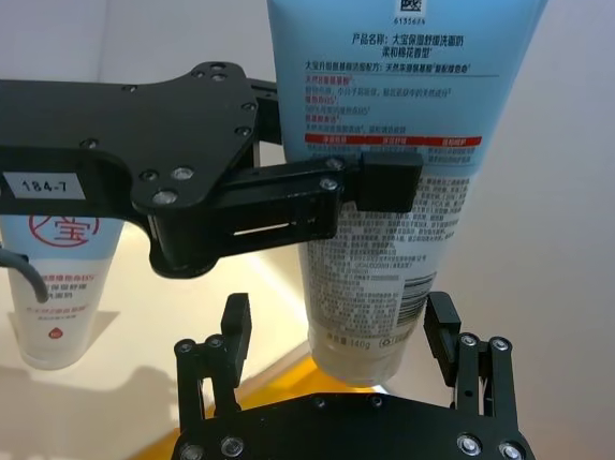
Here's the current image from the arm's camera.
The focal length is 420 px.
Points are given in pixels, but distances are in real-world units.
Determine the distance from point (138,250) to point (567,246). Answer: 0.403 m
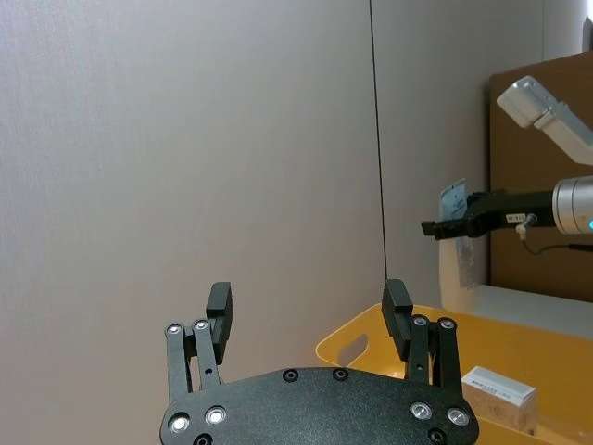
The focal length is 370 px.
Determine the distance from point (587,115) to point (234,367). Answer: 0.791 m
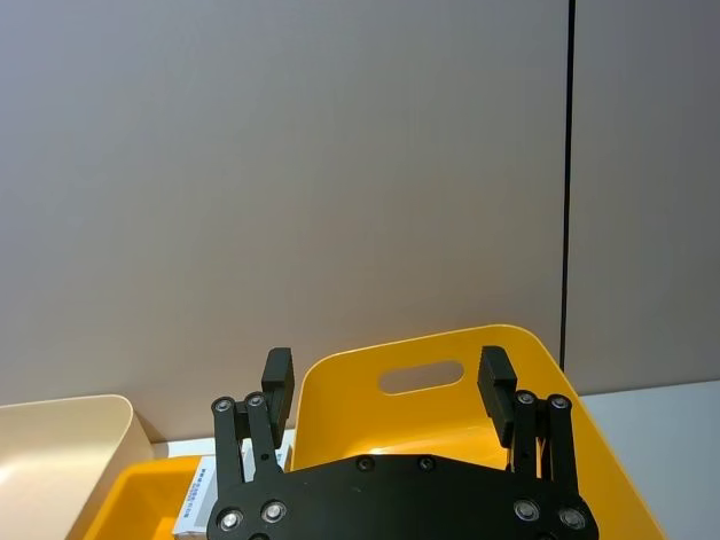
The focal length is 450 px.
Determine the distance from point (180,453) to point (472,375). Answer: 0.330 m
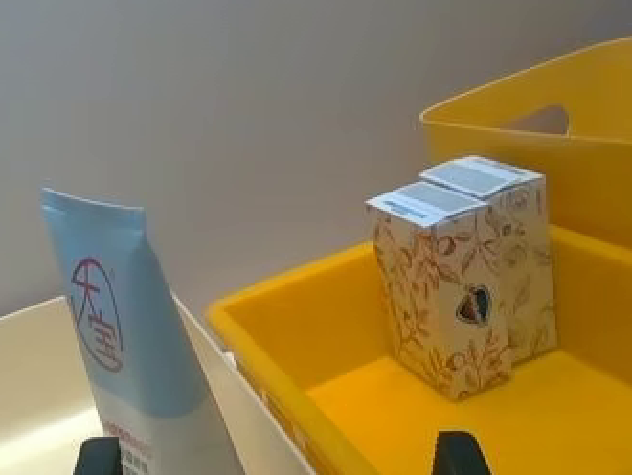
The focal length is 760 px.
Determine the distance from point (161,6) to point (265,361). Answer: 0.233 m
